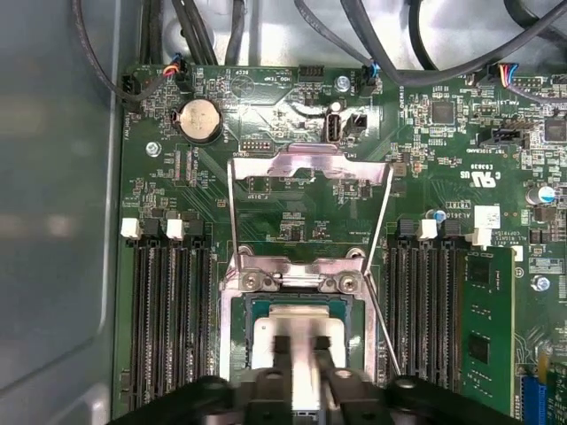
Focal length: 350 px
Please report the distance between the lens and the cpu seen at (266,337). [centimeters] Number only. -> 16.0
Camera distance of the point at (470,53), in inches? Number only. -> 7.6
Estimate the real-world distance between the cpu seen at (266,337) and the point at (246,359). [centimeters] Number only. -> 1.5
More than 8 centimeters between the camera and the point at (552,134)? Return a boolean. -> true
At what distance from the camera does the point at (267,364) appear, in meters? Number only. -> 0.160
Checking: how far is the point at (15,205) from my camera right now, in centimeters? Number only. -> 10.9
